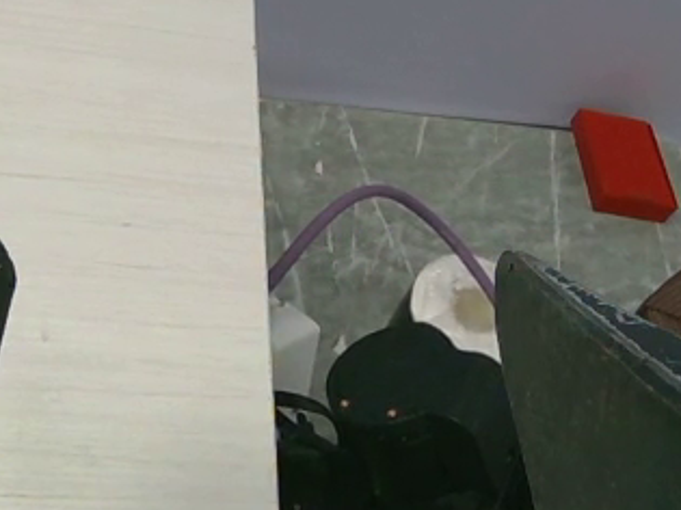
Tell me the distance from the viewpoint to point [524, 491]. Use centimetres. No need to be exact. Answer: 35 cm.
Point [444, 470] is less than 60 cm from camera, true? Answer: Yes.
Find the depth of point [42, 219]. Use centimetres. No need to be exact. Answer: 28 cm.
How far does point [571, 22] lie from the point of view of this shot in centimetres? No need to be exact. Answer: 84 cm.
Give me the range from the camera to point [615, 357]. Use centimetres. No need to be exact. Answer: 10 cm.
